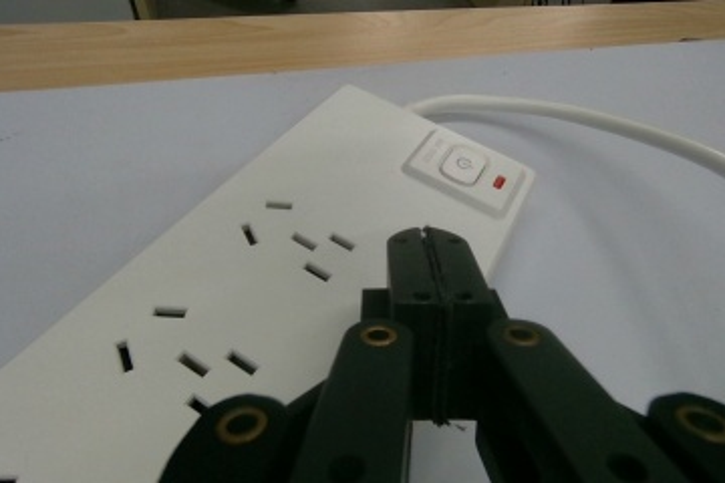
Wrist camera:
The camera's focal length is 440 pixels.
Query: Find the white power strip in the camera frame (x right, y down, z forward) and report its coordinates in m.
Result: [-0.040, 0.019, 0.110]
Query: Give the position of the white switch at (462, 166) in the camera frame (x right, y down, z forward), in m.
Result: [0.029, -0.027, 0.154]
